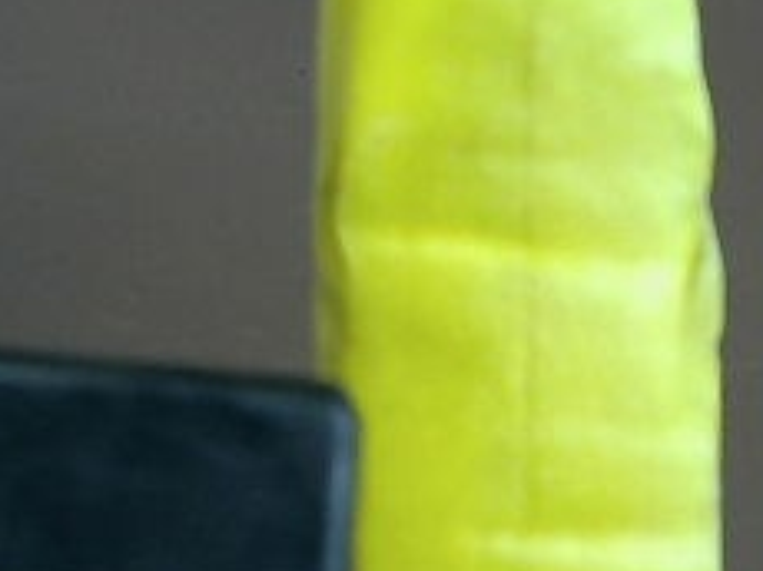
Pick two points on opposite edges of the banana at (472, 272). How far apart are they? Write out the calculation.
Real size ≈ 3.3 cm
Opposite edges: (320, 272), (721, 272)
Size in pixels = 721 - 320 = 401 px
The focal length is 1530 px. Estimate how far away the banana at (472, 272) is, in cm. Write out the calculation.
Depth = focal length · real size / size in pixels = 1530 · 3.3 / 401 = 12.6 cm
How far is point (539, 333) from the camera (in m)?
0.120
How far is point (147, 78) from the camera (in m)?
0.529
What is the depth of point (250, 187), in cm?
49.9
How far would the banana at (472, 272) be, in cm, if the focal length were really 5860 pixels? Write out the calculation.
Depth = focal length · real size / size in pixels = 5860 · 3.3 / 401 = 48.2 cm
